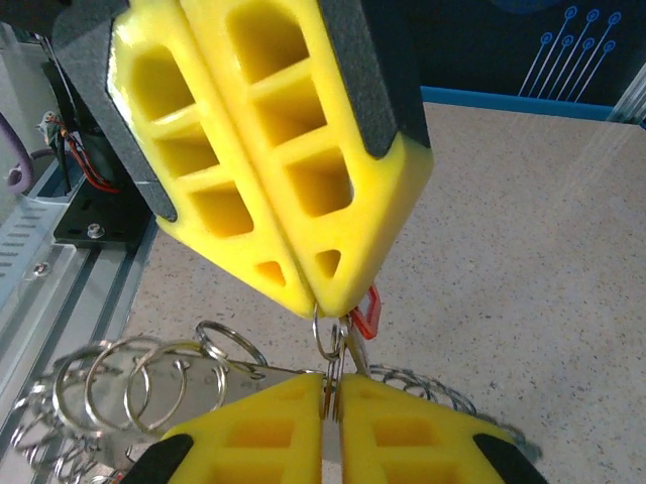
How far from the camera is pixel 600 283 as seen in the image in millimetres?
389

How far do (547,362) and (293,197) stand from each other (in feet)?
1.084

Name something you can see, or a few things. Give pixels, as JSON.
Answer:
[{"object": "red-headed key", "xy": [368, 311]}]

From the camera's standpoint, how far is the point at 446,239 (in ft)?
1.328

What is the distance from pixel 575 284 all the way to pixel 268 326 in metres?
0.300

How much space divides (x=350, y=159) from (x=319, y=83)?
0.040ft

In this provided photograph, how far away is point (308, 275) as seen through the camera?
0.246 feet

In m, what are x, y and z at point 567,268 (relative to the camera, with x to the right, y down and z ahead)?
(0.247, 0.023, 0.398)

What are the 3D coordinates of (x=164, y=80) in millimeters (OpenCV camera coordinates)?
(-28, -29, 68)

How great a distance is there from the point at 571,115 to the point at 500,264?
1.586 ft

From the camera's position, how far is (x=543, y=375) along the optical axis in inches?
12.24

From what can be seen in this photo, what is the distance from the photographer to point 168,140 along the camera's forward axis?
0.231ft

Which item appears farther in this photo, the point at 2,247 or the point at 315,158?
the point at 2,247

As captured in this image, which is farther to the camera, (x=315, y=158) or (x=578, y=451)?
(x=578, y=451)

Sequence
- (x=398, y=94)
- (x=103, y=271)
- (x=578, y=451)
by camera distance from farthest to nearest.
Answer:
(x=103, y=271) → (x=578, y=451) → (x=398, y=94)

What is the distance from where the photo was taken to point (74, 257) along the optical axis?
33.1 centimetres

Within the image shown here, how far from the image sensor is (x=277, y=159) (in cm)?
6.5

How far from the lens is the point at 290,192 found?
67 millimetres
